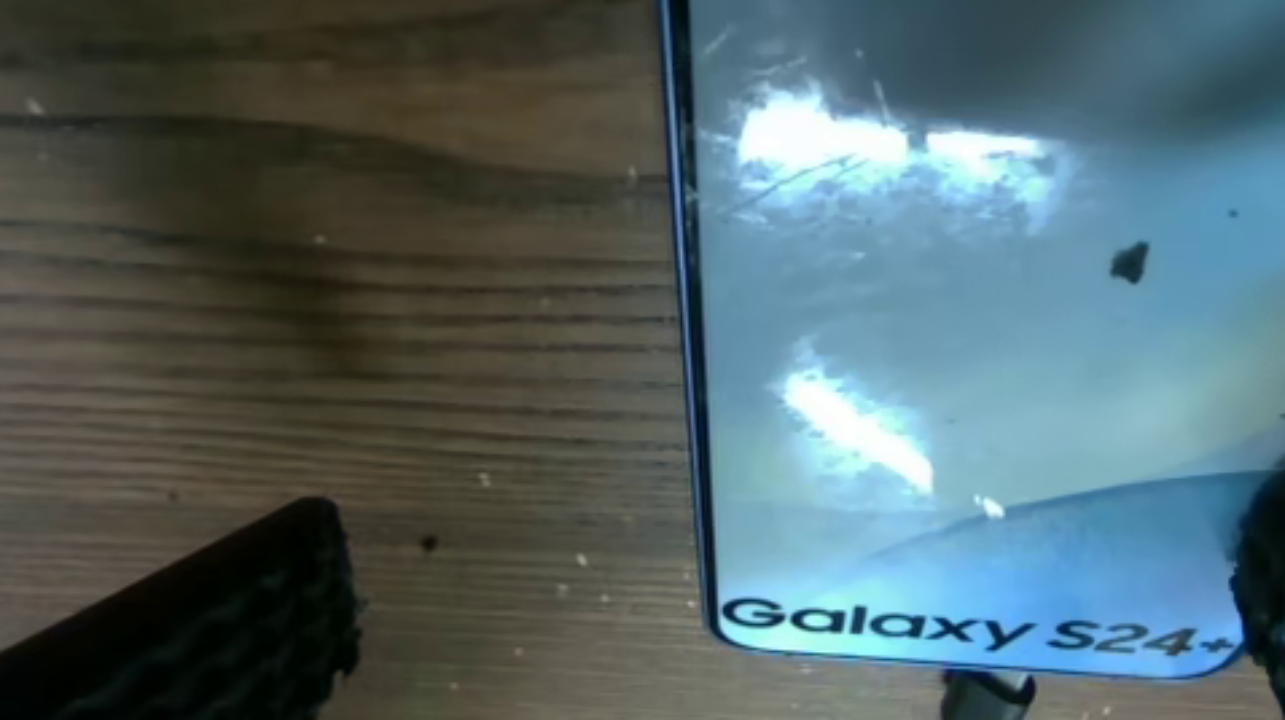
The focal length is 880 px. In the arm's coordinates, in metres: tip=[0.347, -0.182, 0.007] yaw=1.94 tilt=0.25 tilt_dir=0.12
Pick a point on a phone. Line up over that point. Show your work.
Phone: at (1151, 33)
Spot straight below the gripper: (769, 487)
Offset right in the image ≈ 0.026 m
Offset up in the image ≈ 0.060 m
Image right, in the arm's axes = (cos(yaw), sin(yaw)) = (cos(1.94), sin(1.94)) = (-0.361, 0.933)
Image up, in the arm's axes = (-sin(yaw), cos(yaw)) = (-0.933, -0.361)
Move = offset right × image right + offset up × image up = 0.026 × (-0.361, 0.933) + 0.060 × (-0.933, -0.361) = (-0.065, 0.003) m
Goal = tip + move = (0.347, -0.182) + (-0.065, 0.003) = (0.282, -0.179) m
Length of the move = √((-0.065)² + 0.003²) = 0.065 m
Lined up to begin with (within 0.02 m)? 0.065 ≥ 0.02, so no
